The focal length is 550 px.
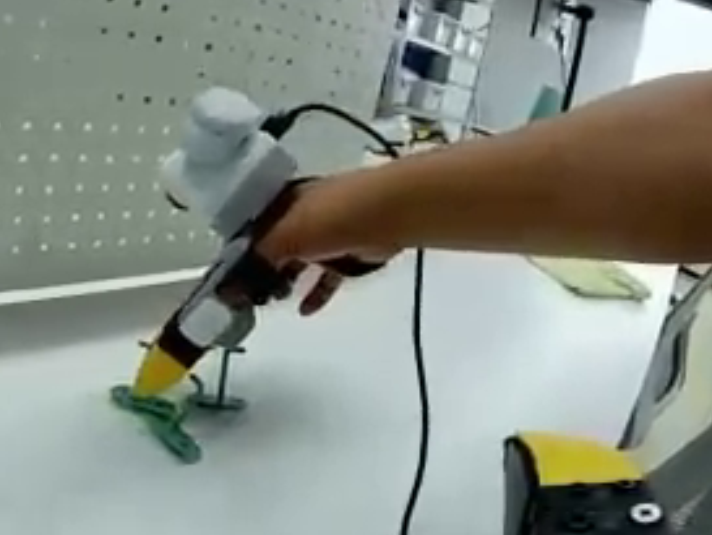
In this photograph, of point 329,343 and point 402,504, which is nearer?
point 402,504

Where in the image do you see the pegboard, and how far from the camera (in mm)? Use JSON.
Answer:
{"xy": [1, 76], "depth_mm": 304}

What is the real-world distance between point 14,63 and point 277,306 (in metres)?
0.34

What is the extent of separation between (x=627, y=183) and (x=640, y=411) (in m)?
0.93

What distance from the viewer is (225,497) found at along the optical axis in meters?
0.30

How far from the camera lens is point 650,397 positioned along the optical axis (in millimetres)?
1036

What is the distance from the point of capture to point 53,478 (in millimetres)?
261

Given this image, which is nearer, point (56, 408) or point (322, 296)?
point (56, 408)

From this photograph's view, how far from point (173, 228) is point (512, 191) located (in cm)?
33.7

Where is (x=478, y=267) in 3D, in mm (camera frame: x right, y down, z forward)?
(194, 4, 852)

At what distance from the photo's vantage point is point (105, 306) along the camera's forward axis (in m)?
0.44

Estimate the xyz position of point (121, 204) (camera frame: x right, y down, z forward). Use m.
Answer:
(-0.199, -0.052, 0.437)

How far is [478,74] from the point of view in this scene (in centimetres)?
486.5

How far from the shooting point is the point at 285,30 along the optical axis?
491 mm

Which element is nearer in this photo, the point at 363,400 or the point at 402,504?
the point at 402,504

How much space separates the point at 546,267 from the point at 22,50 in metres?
0.87

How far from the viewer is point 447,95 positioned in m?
4.74

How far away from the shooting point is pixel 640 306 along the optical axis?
92.0 cm
